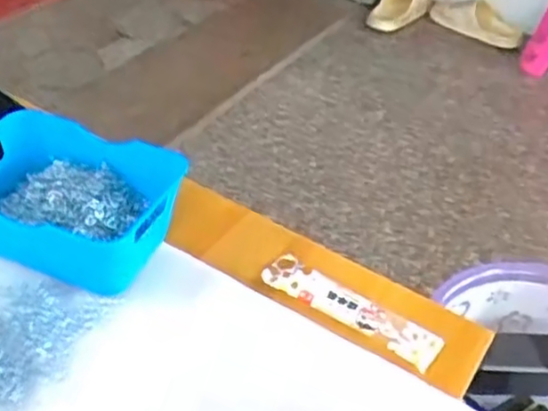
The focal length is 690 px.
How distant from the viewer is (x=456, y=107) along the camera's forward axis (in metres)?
1.60

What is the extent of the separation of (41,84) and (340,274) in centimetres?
147.9

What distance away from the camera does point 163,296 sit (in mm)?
489

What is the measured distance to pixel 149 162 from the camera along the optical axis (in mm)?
507

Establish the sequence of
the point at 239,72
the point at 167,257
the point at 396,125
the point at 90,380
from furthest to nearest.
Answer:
the point at 239,72 > the point at 396,125 > the point at 167,257 > the point at 90,380

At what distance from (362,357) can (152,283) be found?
15.7cm

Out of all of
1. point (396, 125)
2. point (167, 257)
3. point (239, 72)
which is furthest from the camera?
point (239, 72)

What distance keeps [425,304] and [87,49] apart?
1381 mm

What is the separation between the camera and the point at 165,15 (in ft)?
5.93

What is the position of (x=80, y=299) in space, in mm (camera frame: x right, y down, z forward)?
(-134, 65, 474)

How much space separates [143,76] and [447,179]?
803mm

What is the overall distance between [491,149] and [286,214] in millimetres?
477

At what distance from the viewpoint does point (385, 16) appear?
1.84 m

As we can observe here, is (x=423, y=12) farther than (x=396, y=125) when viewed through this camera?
Yes

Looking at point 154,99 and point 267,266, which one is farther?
point 154,99

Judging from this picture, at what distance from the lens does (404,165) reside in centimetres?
143.6

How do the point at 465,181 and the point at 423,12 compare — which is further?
the point at 423,12

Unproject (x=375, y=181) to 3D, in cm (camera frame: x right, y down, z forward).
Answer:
(20.5, -4.9, 138.6)

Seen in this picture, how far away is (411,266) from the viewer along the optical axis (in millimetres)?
1271

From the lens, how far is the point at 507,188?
1376 mm

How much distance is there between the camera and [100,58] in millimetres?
1694

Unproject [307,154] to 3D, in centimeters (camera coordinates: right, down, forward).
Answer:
(6.9, -10.6, 142.4)
